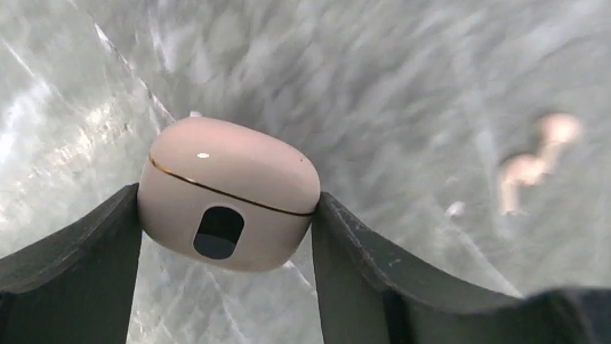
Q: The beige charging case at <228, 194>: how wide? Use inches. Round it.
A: Looks like 2 inches.
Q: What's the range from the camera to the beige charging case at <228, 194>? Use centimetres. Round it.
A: Looks like 12 centimetres.
